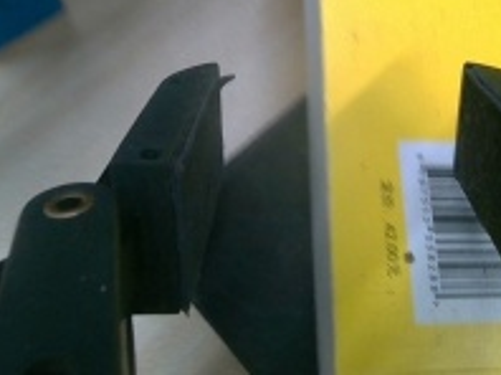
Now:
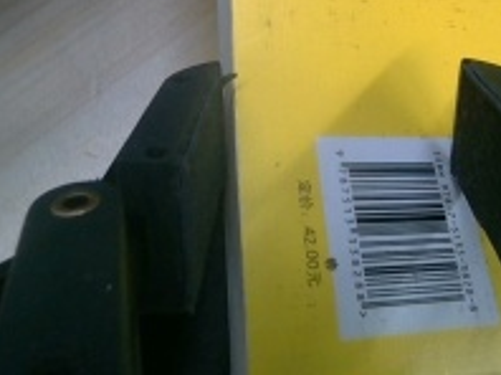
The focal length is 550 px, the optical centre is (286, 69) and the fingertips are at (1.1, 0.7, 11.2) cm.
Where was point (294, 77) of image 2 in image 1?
[377, 91]
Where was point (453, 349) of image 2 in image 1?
out of view
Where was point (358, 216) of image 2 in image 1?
[434, 215]
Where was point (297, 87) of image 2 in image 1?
[379, 100]
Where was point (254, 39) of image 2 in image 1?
[342, 51]
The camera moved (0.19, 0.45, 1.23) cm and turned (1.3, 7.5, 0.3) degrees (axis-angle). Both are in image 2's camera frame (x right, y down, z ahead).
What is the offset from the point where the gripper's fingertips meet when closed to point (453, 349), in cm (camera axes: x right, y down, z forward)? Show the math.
Match in image 1: out of view, so can't triangulate
Depth: about 8.0 cm
Right of the camera = (x - centre x) * depth / focal length = (453 - 286) * 8.0 / 550 = 2.4 cm
Down from the camera = (y - centre y) * depth / focal length = (349 - 69) * 8.0 / 550 = 4.1 cm
Offset = (right, down, depth) - fingertips = (2.4, 4.1, 8.0) - (1.1, 0.7, 11.2) = (1.3, 3.4, -3.2) cm
Is that point where the fingertips would close? no
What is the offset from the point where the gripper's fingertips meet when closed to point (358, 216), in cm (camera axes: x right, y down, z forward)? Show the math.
Match in image 1: (434, 215)
Lens distortion: small
With the camera's turn undone = (434, 215) rotated by (-1.3, -7.5, -0.3) degrees = (360, 224)
Disparity in y = 224 - 216 = 8 px, too small to triangulate
Depth: about 8.6 cm
Right of the camera = (x - centre x) * depth / focal length = (358 - 286) * 8.6 / 550 = 1.1 cm
Down from the camera = (y - centre y) * depth / focal length = (216 - 69) * 8.6 / 550 = 2.3 cm
Offset = (right, down, depth) - fingertips = (1.1, 2.3, 8.6) - (1.1, 0.7, 11.2) = (0.0, 1.6, -2.6) cm
Is that point where the fingertips would close? maybe
